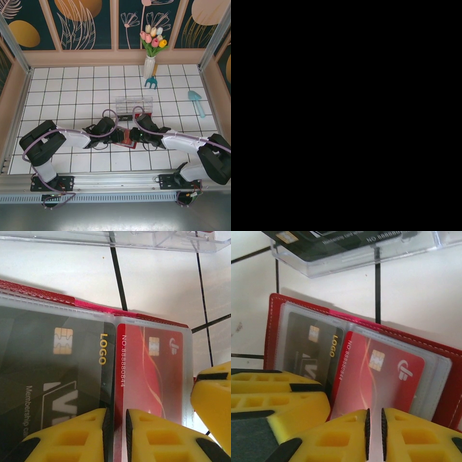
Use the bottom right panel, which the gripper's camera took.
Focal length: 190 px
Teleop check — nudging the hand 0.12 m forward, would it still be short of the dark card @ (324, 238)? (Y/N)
N.
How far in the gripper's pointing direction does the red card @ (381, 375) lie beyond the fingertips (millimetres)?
~22 mm.
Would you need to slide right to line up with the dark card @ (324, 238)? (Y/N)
N.
